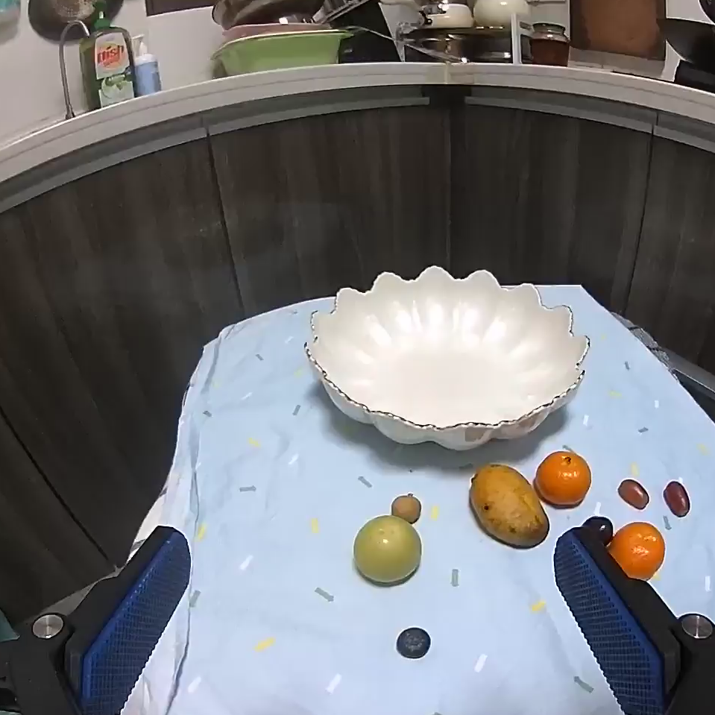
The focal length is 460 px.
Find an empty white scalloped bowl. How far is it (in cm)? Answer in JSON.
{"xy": [377, 341], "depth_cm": 52.5}
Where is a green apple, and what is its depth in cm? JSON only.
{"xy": [387, 549], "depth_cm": 29.3}
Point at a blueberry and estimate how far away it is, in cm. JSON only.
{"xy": [413, 643], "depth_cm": 26.2}
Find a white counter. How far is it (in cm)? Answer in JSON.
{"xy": [452, 73], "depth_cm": 62.5}
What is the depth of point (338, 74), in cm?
53.3
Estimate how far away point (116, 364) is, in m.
0.57
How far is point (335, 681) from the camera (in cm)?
25.2
